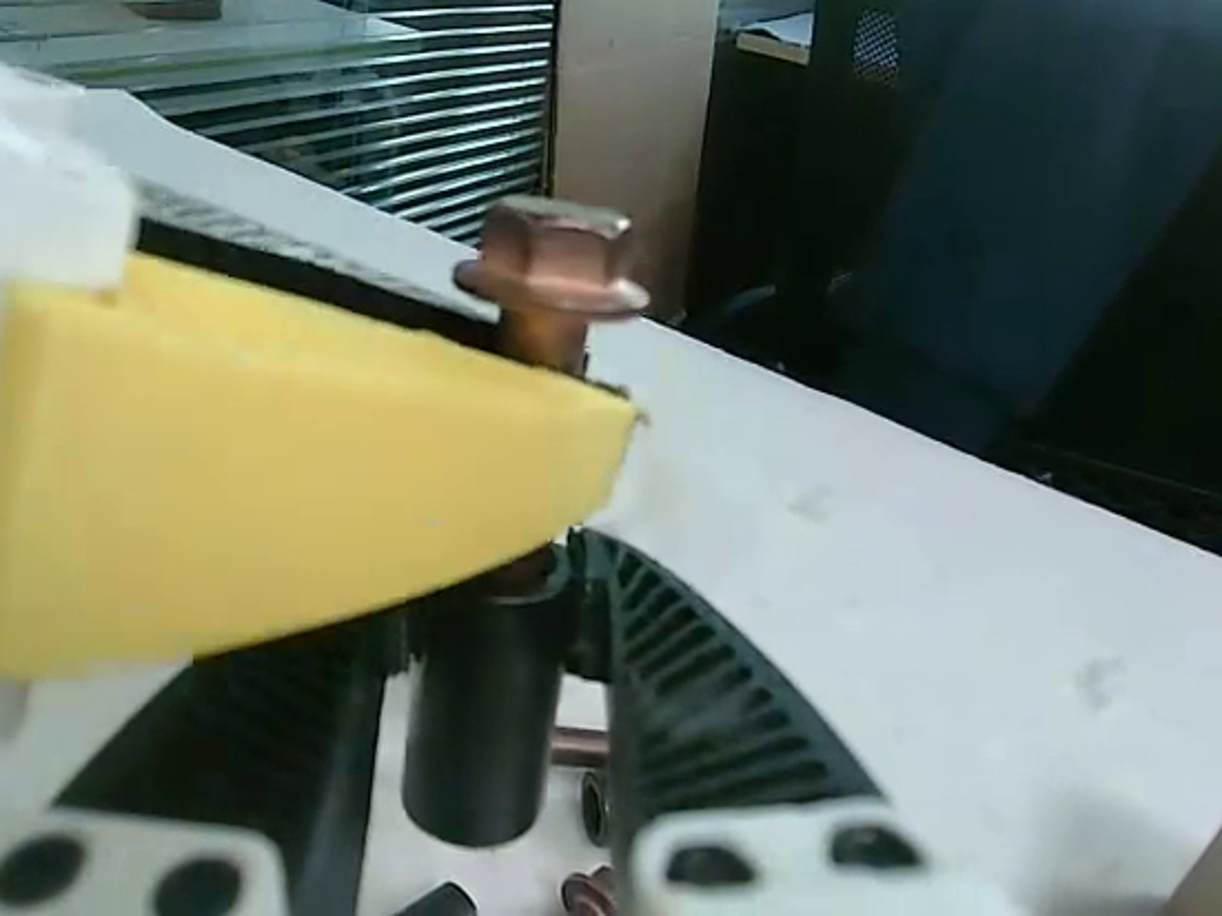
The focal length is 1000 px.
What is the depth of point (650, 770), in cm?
8.5
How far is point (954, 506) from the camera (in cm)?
42.0
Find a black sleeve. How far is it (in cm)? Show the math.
Pixel: (482, 730)
Edge pixels: (413, 701), (554, 714)
Span in the image = sqrt((554 - 413)**2 + (714 - 701)**2) = 142 px
Physical span ~ 1.7 cm
Distance = focal length * physical span / span in the image = 1000 * 1.7 / 142 = 12.0 cm
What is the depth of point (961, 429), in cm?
49.8
